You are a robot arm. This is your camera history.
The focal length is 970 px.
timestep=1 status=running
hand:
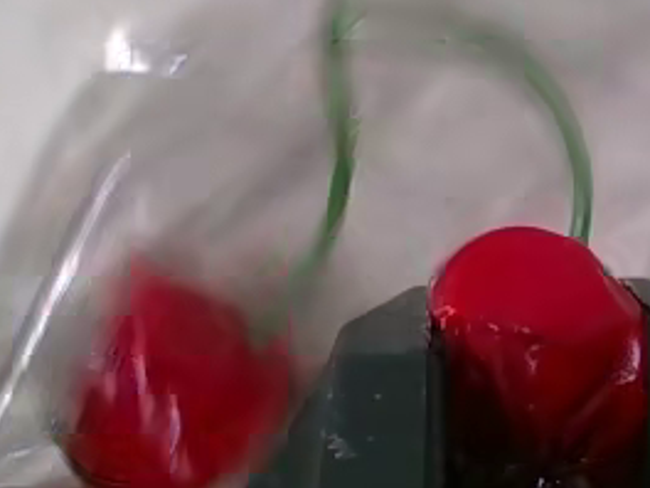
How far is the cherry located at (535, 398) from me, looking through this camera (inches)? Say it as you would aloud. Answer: three inches
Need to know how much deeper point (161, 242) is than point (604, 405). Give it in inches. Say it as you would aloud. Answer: two inches
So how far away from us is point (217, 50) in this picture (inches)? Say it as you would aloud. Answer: five inches
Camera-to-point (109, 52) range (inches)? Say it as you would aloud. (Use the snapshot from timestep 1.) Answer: six inches
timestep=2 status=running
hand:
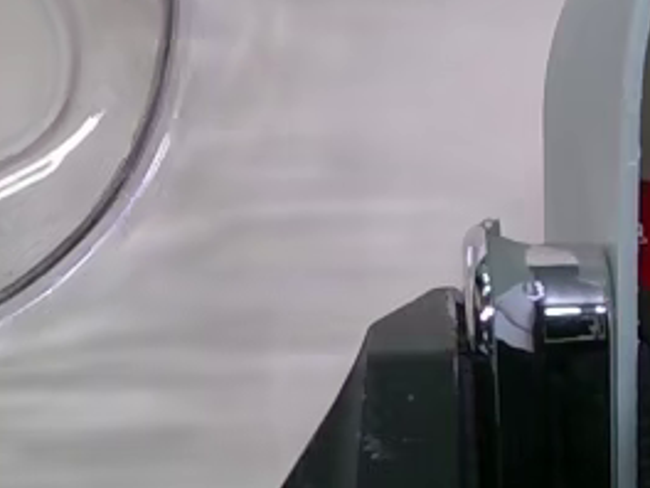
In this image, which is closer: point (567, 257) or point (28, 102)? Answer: point (567, 257)
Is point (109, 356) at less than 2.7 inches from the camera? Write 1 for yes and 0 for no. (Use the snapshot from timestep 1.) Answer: 0
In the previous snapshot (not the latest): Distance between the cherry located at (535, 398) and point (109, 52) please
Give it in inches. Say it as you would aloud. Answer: three inches
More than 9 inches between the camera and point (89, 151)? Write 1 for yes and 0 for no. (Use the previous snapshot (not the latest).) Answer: 0
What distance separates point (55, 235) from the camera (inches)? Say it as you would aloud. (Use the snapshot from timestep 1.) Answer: six inches
